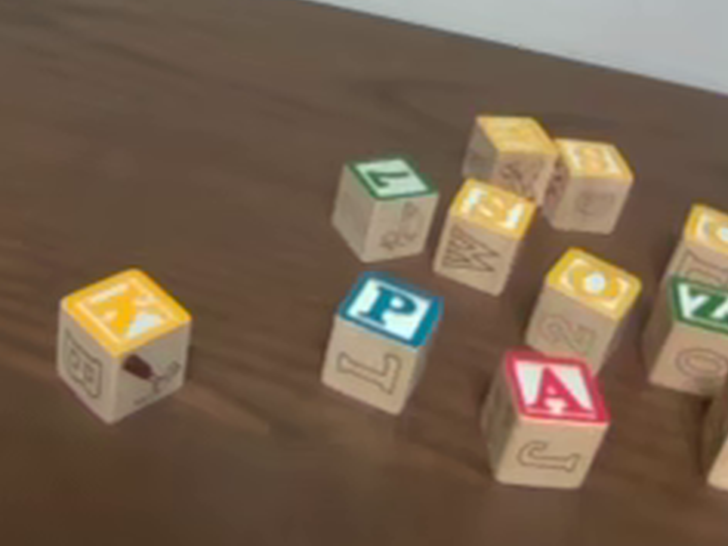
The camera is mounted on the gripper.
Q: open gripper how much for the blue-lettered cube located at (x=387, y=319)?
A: about 0.033 metres
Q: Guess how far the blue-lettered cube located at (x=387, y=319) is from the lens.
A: about 0.331 metres
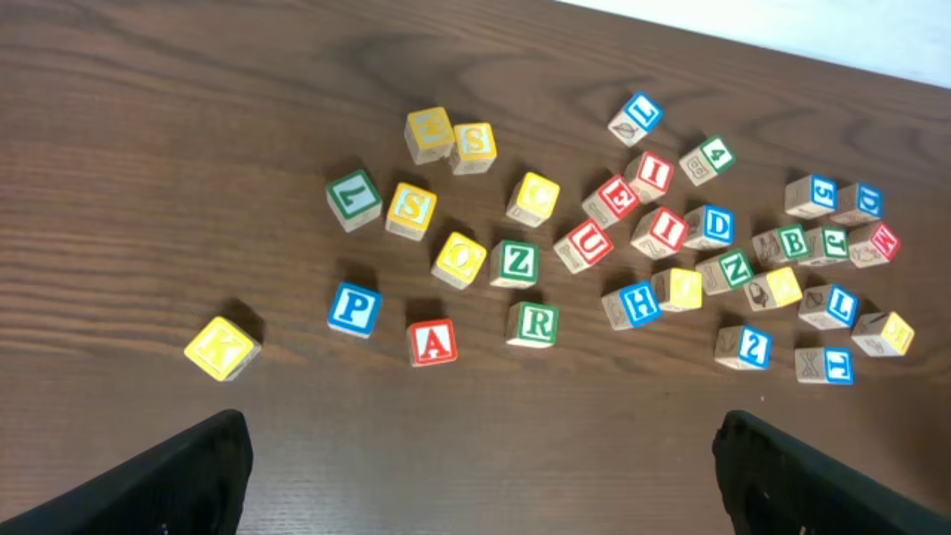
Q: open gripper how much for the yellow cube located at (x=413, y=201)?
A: about 0.029 metres
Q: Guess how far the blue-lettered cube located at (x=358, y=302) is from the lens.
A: about 0.329 metres
